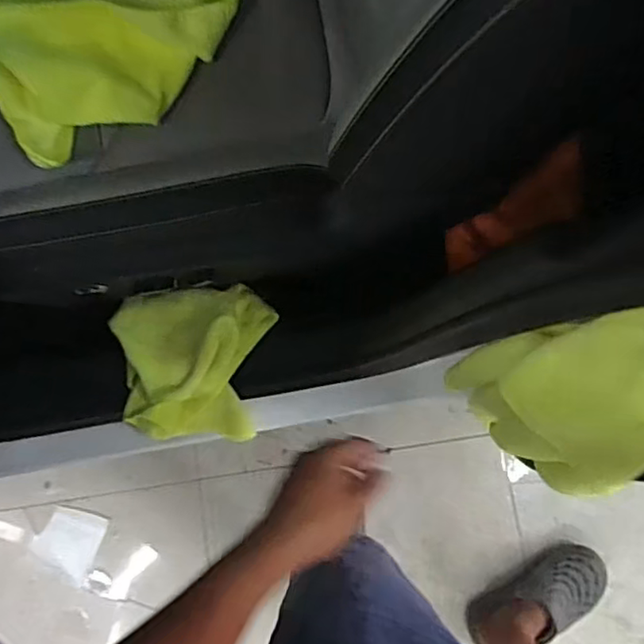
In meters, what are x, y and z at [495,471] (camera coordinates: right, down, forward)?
(0.339, 0.290, 1.252)

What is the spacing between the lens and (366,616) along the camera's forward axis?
62.5 cm

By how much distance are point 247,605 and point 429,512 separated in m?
0.86

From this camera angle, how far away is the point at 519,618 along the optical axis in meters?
1.14

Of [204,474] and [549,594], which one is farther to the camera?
[204,474]

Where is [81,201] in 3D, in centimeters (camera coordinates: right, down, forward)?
(-23.3, -11.8, 59.3)

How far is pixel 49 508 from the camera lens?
127.9 cm

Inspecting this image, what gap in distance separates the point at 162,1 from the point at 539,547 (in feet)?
3.77

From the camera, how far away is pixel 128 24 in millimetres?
574

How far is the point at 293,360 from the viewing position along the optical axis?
2.697 feet

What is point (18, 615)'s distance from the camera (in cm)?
122.3

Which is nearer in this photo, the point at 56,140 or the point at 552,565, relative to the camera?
the point at 56,140

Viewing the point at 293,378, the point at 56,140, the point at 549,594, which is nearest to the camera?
the point at 56,140

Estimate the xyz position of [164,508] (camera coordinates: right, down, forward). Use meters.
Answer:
(-0.322, 0.377, 1.298)

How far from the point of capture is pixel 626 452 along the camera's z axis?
424 mm

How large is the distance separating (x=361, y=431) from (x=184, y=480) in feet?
1.22

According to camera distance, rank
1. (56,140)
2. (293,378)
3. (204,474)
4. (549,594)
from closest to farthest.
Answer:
(56,140)
(293,378)
(549,594)
(204,474)

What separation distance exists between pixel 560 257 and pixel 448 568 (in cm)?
102.3

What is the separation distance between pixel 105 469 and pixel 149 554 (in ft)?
0.65

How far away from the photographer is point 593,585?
118.3cm

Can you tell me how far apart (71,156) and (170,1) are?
17.9 centimetres

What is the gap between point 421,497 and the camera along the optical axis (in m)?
1.26
